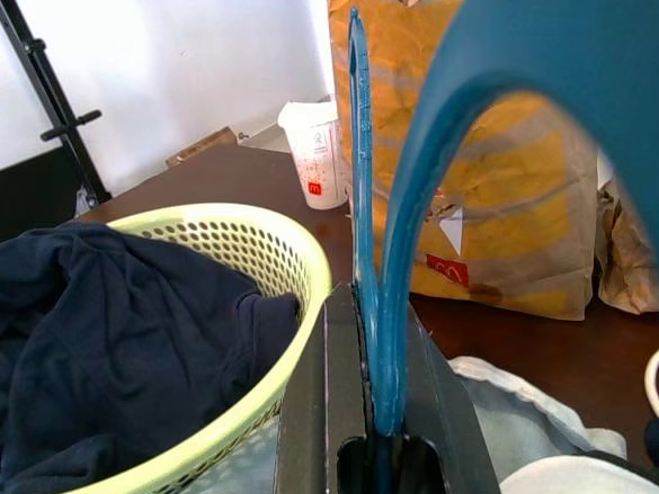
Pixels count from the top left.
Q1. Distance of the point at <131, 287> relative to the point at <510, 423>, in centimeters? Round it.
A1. I get 31 cm.

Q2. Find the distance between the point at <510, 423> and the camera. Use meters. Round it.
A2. Its depth is about 0.28 m.

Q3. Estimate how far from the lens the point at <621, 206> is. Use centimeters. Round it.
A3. It's roughly 31 cm from the lens.

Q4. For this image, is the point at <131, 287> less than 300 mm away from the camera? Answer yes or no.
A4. No

